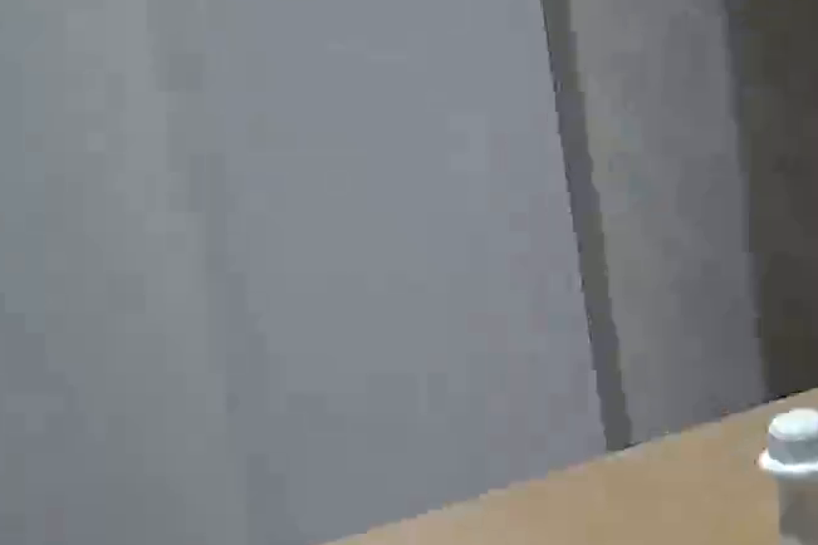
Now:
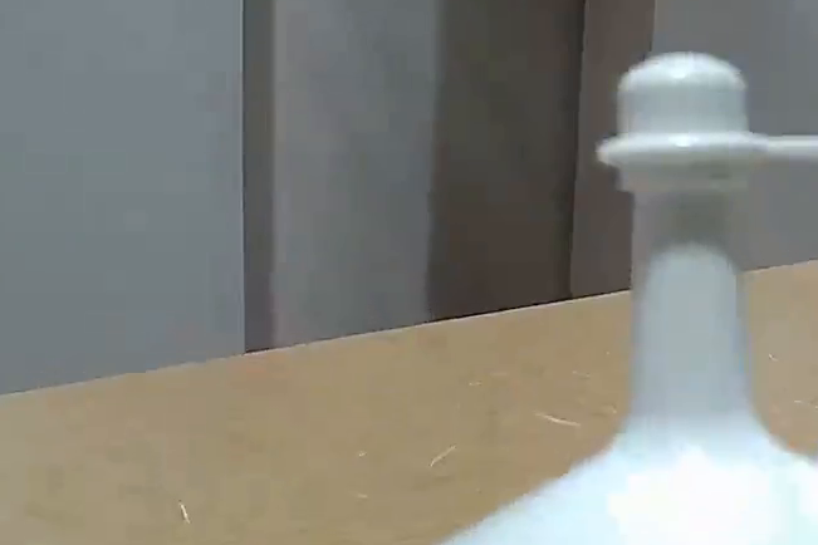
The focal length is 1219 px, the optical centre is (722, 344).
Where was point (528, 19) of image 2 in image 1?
out of view
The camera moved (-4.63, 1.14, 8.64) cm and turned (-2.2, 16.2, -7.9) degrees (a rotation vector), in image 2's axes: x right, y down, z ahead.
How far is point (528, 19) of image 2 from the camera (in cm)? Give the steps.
Match in image 1: out of view, so can't triangulate
Estimated depth ~ 218.1 cm
